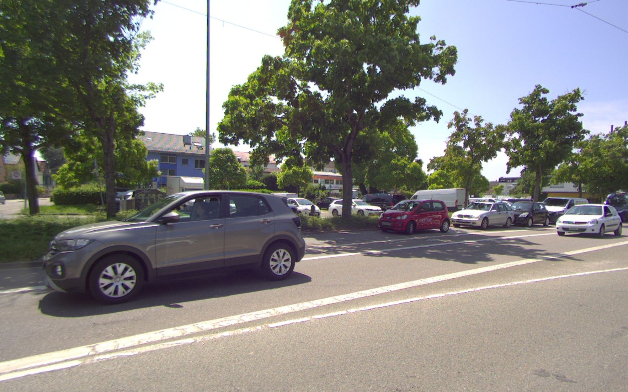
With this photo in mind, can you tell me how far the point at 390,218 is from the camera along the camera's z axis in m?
15.2

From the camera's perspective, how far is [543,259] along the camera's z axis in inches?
333

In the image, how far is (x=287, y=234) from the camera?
6.19 m

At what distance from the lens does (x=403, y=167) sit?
46.0m

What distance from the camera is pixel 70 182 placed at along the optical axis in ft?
100.0

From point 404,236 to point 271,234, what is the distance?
28.5ft

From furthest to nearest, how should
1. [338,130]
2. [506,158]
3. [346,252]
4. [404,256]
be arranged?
1. [506,158]
2. [338,130]
3. [346,252]
4. [404,256]

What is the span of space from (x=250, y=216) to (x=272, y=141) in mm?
12365

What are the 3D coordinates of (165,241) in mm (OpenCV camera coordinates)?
(-2157, 640, 5037)

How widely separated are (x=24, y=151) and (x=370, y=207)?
20.5 meters

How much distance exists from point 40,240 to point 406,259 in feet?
28.7

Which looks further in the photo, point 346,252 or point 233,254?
point 346,252

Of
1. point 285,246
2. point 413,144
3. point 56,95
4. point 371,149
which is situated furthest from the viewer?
point 413,144

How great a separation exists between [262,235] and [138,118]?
40.6 ft

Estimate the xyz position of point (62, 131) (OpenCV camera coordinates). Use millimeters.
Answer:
(-12100, -2978, 16580)

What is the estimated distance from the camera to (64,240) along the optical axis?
8824 millimetres

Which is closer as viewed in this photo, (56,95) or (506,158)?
(56,95)

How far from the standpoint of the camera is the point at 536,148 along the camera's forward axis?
88.6 feet

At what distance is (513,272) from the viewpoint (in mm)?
6986

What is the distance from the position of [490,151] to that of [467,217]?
228 inches

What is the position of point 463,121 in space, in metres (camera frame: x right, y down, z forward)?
(9.81, -4.67, 23.23)

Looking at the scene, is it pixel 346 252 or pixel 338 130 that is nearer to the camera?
pixel 346 252

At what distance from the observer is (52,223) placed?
9285 mm
